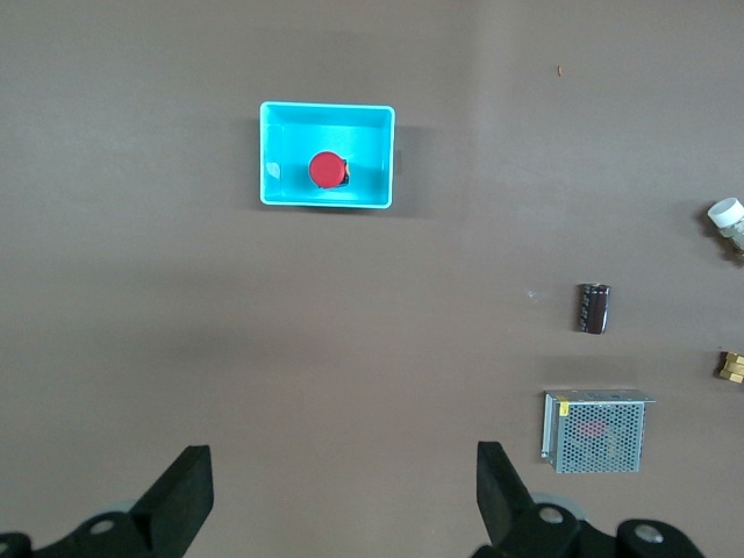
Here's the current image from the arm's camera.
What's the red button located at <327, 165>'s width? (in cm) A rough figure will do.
Roughly 4 cm.
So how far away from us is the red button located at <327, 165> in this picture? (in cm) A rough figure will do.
It's roughly 48 cm from the lens.
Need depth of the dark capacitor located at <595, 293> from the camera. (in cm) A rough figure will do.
Estimated at 56 cm.
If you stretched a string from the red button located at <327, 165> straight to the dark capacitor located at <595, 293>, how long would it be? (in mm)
They're about 364 mm apart.
